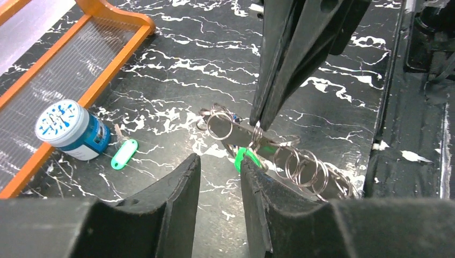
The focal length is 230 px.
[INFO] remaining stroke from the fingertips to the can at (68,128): 0.11 m.
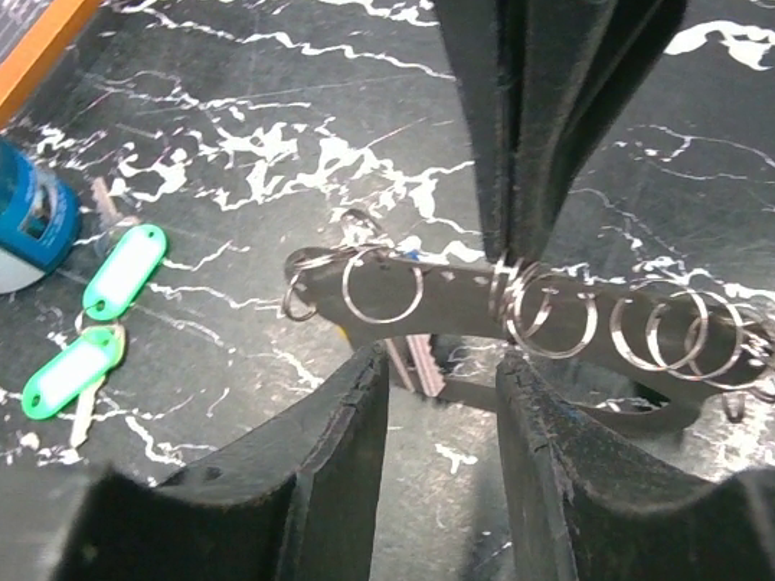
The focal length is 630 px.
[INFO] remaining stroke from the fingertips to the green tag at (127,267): 0.11 m.
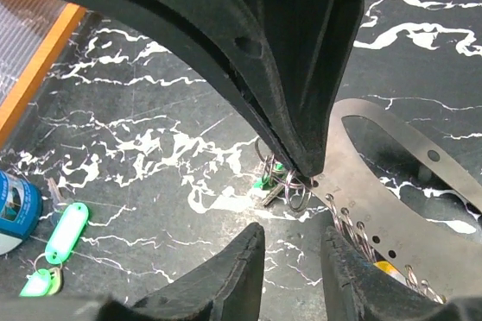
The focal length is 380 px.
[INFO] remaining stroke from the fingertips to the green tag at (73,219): 0.08 m.
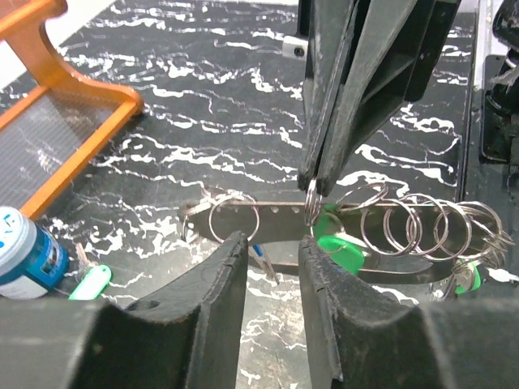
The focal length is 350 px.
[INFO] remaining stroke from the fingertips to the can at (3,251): 0.07 m.
